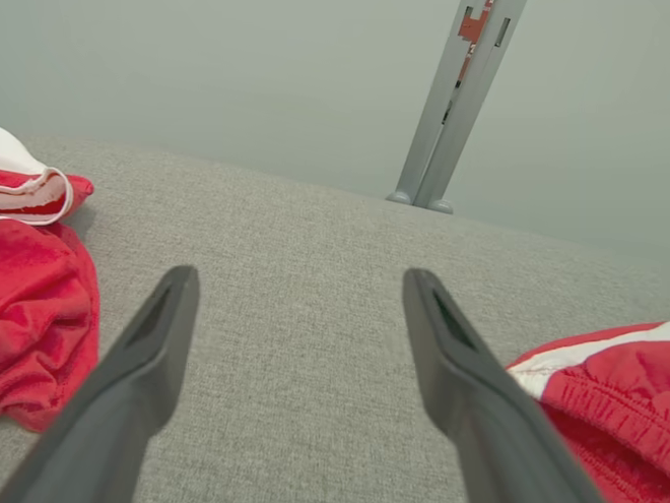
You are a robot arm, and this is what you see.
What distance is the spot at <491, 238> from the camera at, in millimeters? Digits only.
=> 412
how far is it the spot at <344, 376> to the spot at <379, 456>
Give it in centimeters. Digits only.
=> 4.1
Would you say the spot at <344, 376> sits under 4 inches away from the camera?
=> no
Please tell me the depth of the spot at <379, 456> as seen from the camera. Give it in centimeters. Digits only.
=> 20.5
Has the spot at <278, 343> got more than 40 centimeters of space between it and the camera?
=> no
